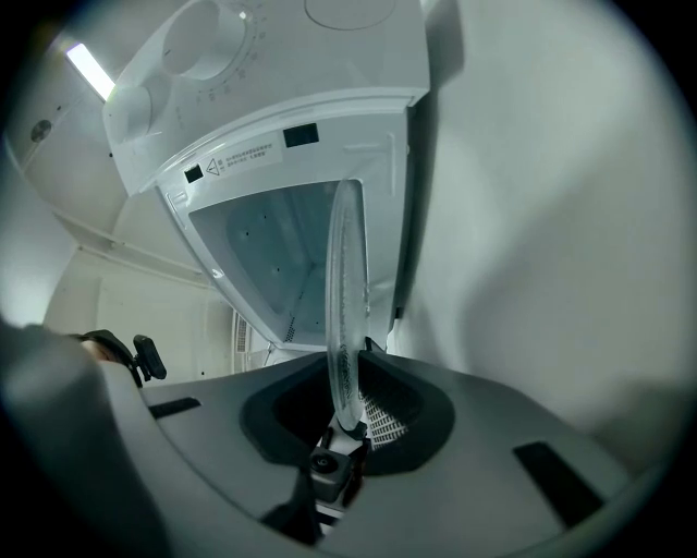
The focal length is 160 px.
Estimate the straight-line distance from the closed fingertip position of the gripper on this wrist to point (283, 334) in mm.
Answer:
259

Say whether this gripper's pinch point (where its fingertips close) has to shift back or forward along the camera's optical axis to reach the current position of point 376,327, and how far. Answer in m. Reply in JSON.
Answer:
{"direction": "forward", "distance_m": 0.123}

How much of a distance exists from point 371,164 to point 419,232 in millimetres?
75

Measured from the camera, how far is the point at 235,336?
2.922 meters

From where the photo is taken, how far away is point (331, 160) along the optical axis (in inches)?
3.71

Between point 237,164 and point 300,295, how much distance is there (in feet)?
1.130

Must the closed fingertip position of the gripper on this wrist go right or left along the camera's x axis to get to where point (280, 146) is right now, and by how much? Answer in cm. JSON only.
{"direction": "left", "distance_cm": 3.9}

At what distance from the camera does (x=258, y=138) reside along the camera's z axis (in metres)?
0.082

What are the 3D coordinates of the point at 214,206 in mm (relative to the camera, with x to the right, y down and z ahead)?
(-157, -81, 149)

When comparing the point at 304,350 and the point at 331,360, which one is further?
the point at 304,350

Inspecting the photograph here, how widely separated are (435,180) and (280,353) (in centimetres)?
36.9

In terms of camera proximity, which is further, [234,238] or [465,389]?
[234,238]

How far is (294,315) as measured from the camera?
367 millimetres

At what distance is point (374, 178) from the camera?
0.101 m

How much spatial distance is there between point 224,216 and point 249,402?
217mm

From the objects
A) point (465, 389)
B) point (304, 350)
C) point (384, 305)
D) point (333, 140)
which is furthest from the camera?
point (304, 350)

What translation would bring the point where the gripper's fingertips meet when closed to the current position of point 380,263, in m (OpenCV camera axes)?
(0.035, -0.066, 0.044)

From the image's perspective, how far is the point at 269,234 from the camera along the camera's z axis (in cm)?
32.0

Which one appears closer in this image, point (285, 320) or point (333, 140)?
point (333, 140)

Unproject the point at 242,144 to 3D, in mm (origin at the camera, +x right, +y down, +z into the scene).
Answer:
(-75, -92, 84)

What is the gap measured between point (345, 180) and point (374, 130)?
0.122 ft

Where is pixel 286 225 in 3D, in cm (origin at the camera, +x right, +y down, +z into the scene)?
(-15.4, -12.6, 37.6)

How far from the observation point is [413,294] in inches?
7.09

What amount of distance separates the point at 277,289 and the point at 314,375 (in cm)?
29.5

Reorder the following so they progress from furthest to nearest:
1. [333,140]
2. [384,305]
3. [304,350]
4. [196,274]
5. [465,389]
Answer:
[196,274]
[304,350]
[384,305]
[333,140]
[465,389]

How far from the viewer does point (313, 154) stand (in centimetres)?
9.1

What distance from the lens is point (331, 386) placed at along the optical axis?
0.090m
